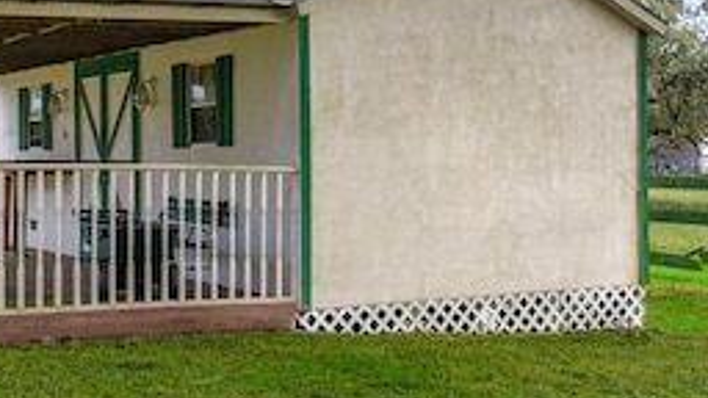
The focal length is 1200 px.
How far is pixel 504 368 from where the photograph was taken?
7.96m

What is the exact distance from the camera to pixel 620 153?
10.2 meters

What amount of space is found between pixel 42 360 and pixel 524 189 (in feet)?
13.6

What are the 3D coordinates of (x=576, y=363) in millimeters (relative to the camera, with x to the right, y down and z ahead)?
(1481, 1103, 8348)

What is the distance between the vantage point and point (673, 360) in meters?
8.61

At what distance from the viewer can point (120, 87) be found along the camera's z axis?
1181 centimetres

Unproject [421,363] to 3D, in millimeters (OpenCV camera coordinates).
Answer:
(431, 1073, 7997)

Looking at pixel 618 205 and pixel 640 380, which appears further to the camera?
pixel 618 205

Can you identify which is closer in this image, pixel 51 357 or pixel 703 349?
pixel 51 357

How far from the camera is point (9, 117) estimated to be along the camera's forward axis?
1460cm

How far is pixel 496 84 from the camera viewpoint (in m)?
9.58

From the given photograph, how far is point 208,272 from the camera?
9909 mm

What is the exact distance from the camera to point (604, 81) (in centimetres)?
1011

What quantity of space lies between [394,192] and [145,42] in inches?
119

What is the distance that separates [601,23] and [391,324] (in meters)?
3.07

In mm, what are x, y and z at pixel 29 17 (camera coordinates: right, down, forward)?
(-2260, -1261, 8146)

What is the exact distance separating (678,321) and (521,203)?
2.01 m

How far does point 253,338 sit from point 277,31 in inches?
90.2

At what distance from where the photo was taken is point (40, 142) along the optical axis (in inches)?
544

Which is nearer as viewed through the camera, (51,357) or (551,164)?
(51,357)

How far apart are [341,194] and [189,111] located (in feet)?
7.29
